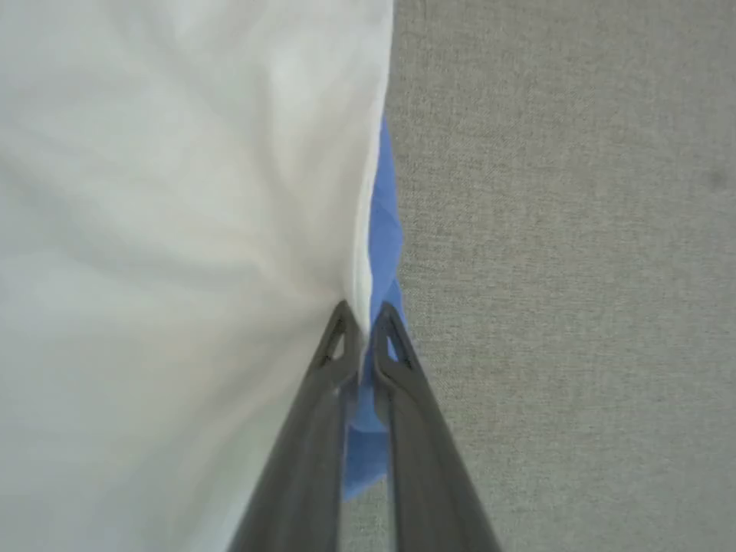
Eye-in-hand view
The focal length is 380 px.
[INFO] camera range to the spot at (209,65) (centimeters): 11.2
[INFO] camera range to the spot at (197,204) (centimeters): 11.4
[INFO] camera range to the spot at (90,67) (centimeters): 10.5
[INFO] camera range to the spot at (139,229) (centimeters): 11.1
[INFO] camera range to the spot at (139,281) (centimeters): 11.2
[INFO] camera range to the spot at (156,261) (centimeters): 11.2
